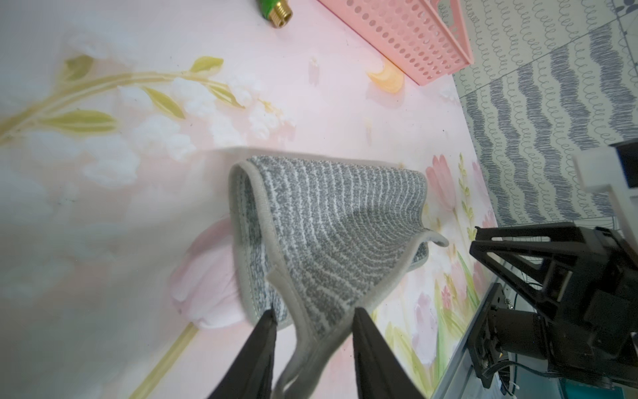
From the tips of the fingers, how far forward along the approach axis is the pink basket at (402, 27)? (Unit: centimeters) Roughly 31.1cm.
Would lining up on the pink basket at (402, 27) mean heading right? yep
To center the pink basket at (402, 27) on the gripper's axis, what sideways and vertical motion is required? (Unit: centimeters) Right: 12.0cm and up: 14.2cm.
